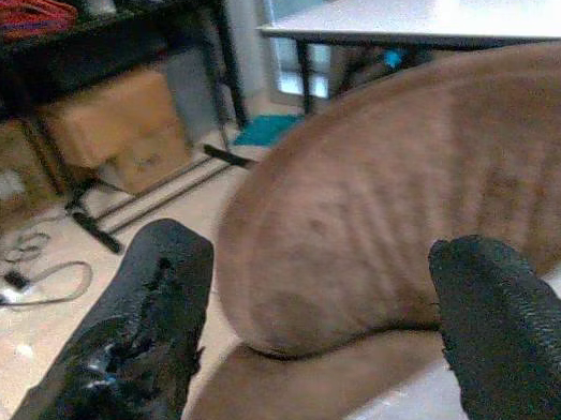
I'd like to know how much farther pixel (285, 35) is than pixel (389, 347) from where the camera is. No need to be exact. 0.22 m
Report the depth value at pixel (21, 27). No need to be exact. 1.21 m
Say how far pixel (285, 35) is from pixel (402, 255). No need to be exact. 0.49 m
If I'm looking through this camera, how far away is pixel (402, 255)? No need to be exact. 0.53 m
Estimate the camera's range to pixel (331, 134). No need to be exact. 0.53 m
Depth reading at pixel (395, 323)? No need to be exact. 0.58 m
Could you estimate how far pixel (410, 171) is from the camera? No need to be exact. 0.51 m
